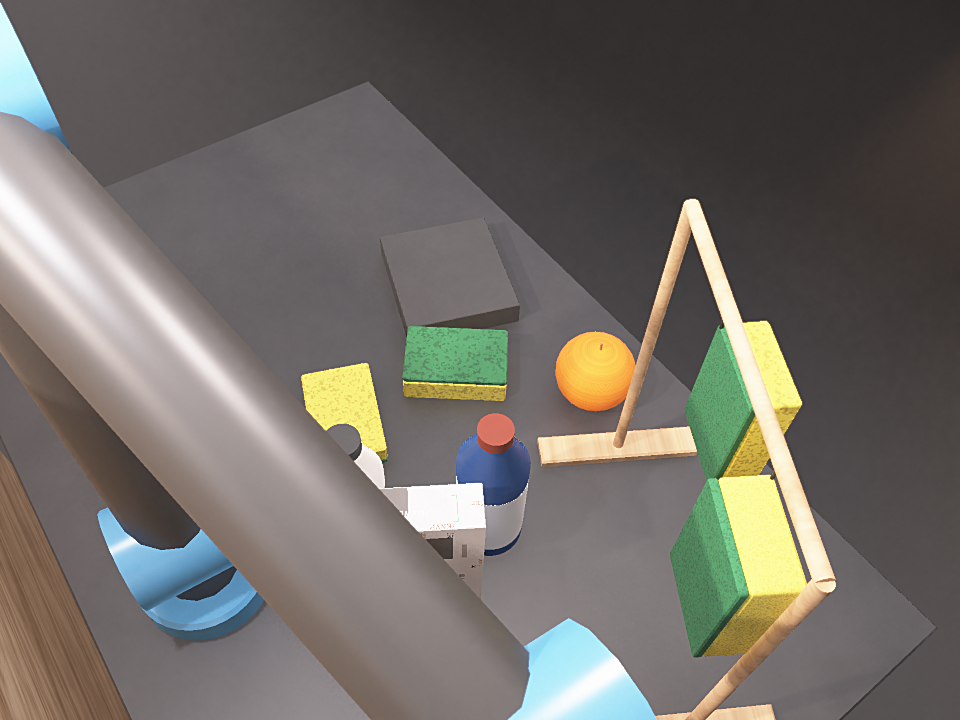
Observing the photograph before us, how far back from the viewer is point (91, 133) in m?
2.29

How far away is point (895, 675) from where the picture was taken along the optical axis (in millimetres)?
1488

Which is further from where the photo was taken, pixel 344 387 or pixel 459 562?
pixel 344 387

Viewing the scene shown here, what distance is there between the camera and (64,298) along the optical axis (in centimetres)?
35.2

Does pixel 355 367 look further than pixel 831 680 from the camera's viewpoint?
Yes

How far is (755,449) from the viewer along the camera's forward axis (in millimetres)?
553

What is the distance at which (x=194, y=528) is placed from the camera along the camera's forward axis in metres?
0.65

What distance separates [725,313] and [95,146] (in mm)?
2170

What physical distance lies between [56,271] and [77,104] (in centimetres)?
232.7

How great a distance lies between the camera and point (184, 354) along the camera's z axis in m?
0.35

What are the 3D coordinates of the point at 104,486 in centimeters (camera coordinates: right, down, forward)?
(-25.9, 8.7, 58.1)

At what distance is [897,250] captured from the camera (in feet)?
6.90

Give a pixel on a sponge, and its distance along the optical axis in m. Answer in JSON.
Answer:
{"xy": [732, 407], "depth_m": 0.538}

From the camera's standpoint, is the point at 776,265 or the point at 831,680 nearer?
the point at 831,680

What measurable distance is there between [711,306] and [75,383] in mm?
1775

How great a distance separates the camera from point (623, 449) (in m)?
0.85

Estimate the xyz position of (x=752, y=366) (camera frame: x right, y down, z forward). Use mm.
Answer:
(162, 4, 501)

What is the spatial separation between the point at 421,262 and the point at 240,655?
461 millimetres
